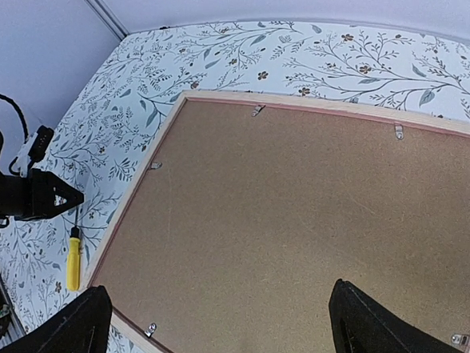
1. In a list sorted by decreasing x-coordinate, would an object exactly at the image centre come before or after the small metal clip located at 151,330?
Before
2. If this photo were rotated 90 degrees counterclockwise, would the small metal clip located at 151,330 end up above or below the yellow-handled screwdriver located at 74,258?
Above
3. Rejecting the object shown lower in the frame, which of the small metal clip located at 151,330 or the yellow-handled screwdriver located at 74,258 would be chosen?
The yellow-handled screwdriver
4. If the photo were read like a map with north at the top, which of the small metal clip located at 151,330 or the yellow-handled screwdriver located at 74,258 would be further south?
The small metal clip
